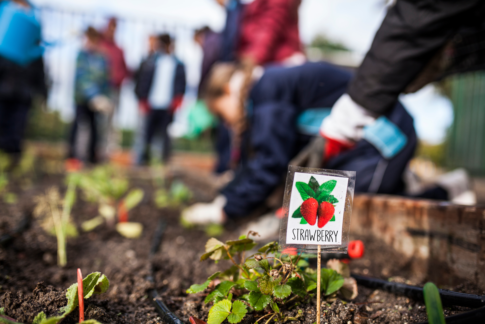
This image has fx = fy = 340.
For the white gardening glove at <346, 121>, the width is 0.11 m.
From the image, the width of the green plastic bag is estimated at 0.20 m.
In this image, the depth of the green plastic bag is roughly 1.85 m.
